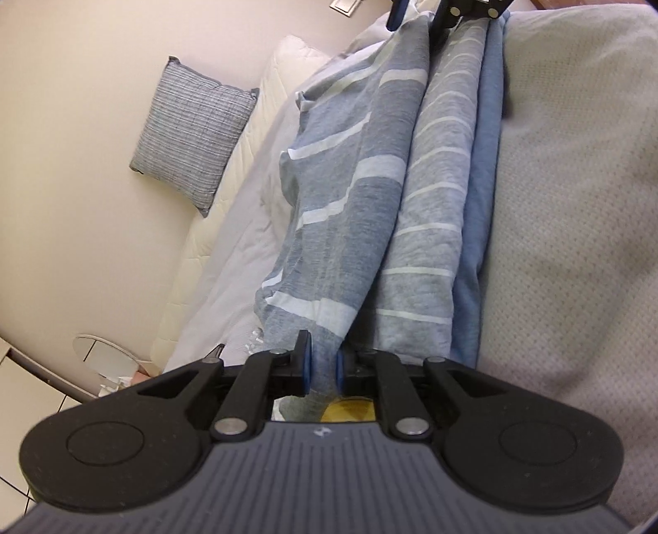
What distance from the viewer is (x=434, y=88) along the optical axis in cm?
14.2

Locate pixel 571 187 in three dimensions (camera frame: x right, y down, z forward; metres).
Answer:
(0.082, -0.027, 0.079)

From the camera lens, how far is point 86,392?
1.559m

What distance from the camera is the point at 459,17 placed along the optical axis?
0.153 metres

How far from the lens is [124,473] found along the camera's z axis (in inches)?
1.55

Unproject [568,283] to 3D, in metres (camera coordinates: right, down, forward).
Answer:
(0.074, 0.005, 0.075)

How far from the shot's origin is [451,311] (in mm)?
106

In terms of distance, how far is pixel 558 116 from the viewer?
90 millimetres

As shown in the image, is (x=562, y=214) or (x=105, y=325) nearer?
(x=562, y=214)

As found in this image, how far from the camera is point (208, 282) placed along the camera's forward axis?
74.9cm

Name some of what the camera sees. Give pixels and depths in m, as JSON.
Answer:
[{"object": "plain blue cloth", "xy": [480, 214], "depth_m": 0.116}, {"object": "beige knit blanket", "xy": [578, 205], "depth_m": 0.075}]

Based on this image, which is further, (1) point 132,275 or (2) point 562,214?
(1) point 132,275

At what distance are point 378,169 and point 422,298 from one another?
0.216 feet

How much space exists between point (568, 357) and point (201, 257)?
106.0cm

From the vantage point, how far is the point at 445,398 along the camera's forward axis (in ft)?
0.235

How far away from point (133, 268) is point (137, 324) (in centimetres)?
34.0

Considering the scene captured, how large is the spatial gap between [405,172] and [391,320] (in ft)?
0.230

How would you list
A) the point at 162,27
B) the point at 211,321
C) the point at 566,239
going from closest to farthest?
the point at 566,239 → the point at 211,321 → the point at 162,27
